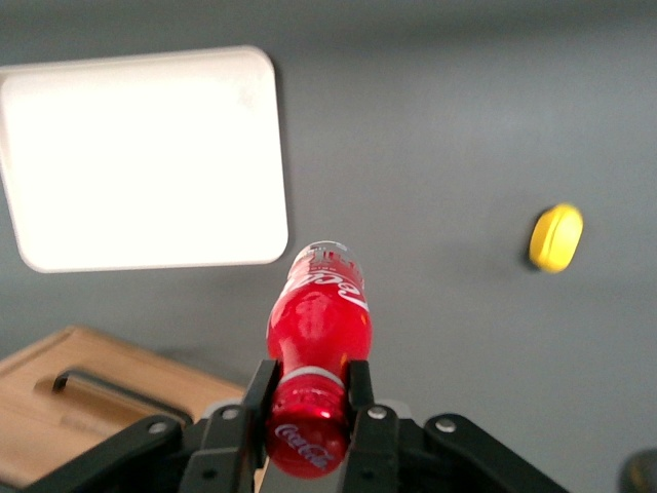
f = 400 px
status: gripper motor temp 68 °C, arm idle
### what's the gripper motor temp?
68 °C

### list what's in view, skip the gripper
red Coca-Cola bottle, white tray, small yellow object, wooden board or box with a dark handle

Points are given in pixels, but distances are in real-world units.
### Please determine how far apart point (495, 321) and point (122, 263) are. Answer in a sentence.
The vector from point (495, 321) to point (122, 263) has a length of 51.5cm.

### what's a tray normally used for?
carrying or holding items

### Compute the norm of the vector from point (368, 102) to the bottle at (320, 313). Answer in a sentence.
The straight-line distance between point (368, 102) and the bottle at (320, 313) is 37.8cm.

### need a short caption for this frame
A robot gripper's view of a grey surface with several household items on it.

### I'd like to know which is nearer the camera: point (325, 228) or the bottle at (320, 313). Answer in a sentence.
Weighing point (325, 228) against the bottle at (320, 313) for camera distance, the nearer is the bottle at (320, 313).

